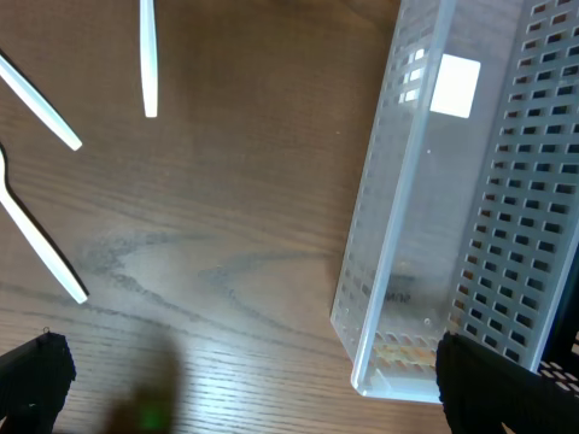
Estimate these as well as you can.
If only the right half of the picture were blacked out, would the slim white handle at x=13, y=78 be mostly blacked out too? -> No.
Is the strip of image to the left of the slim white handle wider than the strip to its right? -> No.
